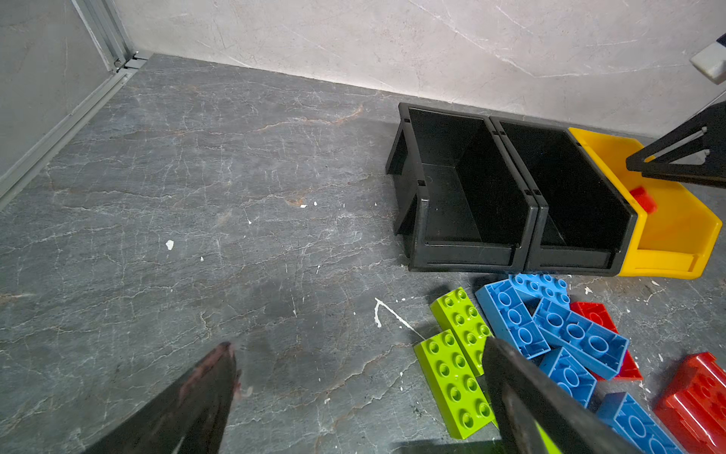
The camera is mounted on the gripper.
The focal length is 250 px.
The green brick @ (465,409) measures 36 mm across.
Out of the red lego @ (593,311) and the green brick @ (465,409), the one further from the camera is the red lego.
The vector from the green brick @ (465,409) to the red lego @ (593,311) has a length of 190 mm.
